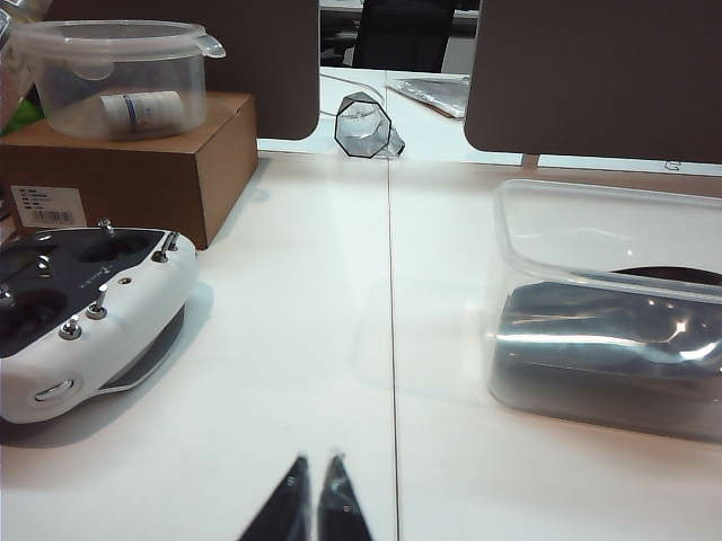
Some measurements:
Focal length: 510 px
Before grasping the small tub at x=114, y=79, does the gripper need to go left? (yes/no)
yes
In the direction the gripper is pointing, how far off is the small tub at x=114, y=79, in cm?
Around 36.3 cm to go.
